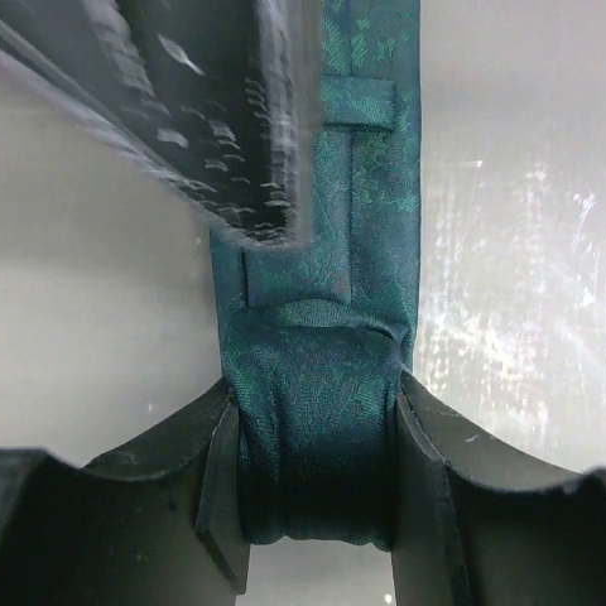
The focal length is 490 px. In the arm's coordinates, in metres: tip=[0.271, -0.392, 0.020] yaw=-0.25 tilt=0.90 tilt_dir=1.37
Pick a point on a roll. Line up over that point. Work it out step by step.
Roll: at (317, 379)
Going straight down, the gripper lands at: (320, 367)
Gap right in the image ≈ 0.002 m
Gap up in the image ≈ 0.000 m
Image right, in the arm's axes = (cos(yaw), sin(yaw)) = (cos(-0.25), sin(-0.25)) = (0.969, -0.247)
Image up, in the arm's axes = (-sin(yaw), cos(yaw)) = (0.247, 0.969)
Move = gap right · image right + gap up · image up = 0.002 · (0.969, -0.247) + 0.000 · (0.247, 0.969) = (0.002, 0.000) m
New position = tip + move = (0.271, -0.392) + (0.002, 0.000) = (0.273, -0.392) m
Distance to move = √(0.002² + 0.000²) = 0.002 m
Lined up before the move (within 0.02 m)? 0.002 < 0.02, so yes
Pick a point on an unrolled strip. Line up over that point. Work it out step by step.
Unrolled strip: at (368, 215)
Going straight down, the gripper lands at: (320, 367)
Gap right in the image ≈ 0.015 m
Gap up in the image ≈ 0.045 m
Image right, in the arm's axes = (cos(yaw), sin(yaw)) = (cos(-0.25), sin(-0.25)) = (0.969, -0.247)
Image up, in the arm's axes = (-sin(yaw), cos(yaw)) = (0.247, 0.969)
Move = gap right · image right + gap up · image up = 0.015 · (0.969, -0.247) + 0.045 · (0.247, 0.969) = (0.026, 0.040) m
New position = tip + move = (0.271, -0.392) + (0.026, 0.040) = (0.297, -0.352) m
Distance to move = √(0.026² + 0.040²) = 0.048 m
Lined up before the move (within 0.02 m)? 0.048 ≥ 0.02, so no
